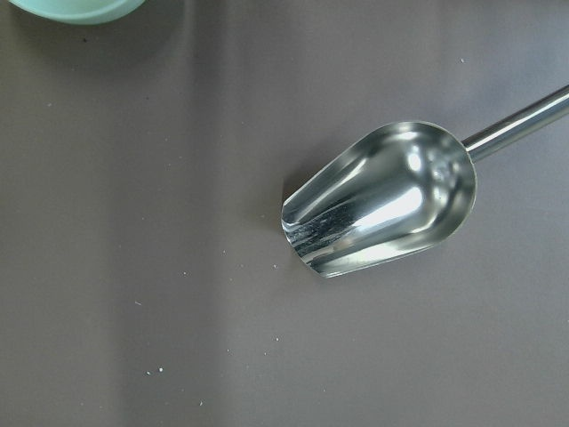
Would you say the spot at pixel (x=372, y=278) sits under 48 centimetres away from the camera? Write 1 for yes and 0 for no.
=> 1
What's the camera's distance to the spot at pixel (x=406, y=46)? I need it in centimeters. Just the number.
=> 32.8
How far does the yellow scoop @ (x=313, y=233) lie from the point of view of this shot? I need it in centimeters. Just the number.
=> Not in view.
